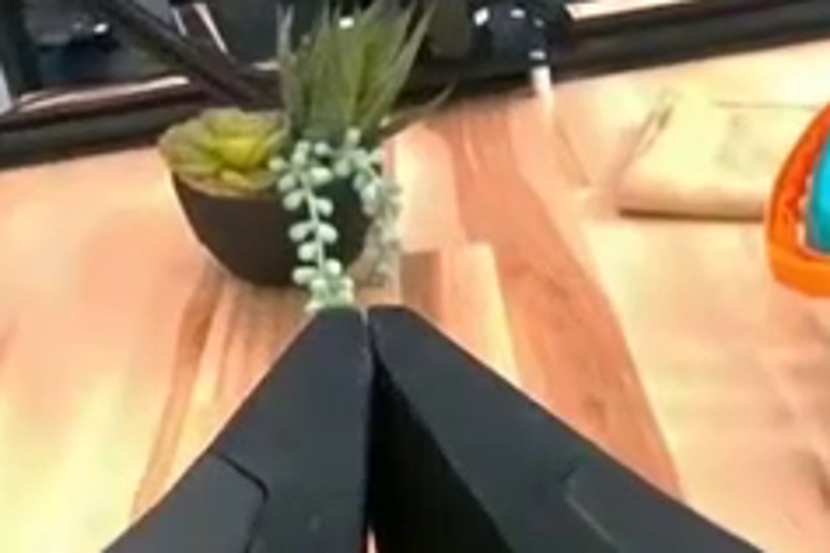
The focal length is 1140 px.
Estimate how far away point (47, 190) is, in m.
0.746
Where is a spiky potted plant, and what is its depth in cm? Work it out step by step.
Position in the image: (288, 190)
Edge pixels: (174, 129), (382, 155)
Apparent size = √((382 − 174)² + (155 − 129)²) = 210 px
Physical size ≈ 10.1 cm
Distance from the camera = focal length × physical size / apparent size = 1140 × 10.1 / 210 = 54.8 cm
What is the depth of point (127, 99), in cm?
83.7
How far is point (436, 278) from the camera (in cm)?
53.2
